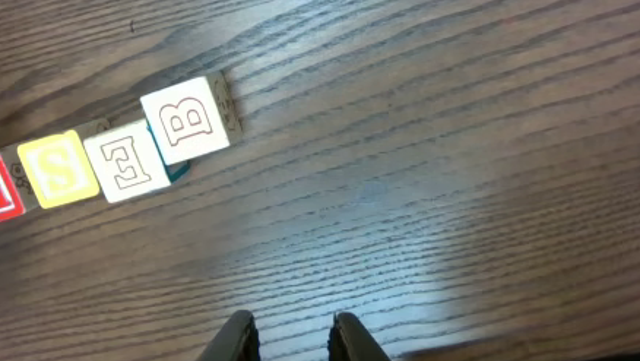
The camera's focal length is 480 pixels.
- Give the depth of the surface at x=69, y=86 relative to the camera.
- Looks like 216 mm.
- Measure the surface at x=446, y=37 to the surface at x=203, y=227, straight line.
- Around 144 mm, point to point.
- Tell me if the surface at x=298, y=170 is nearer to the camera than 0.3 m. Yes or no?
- Yes.
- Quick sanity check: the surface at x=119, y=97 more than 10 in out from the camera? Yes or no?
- No.
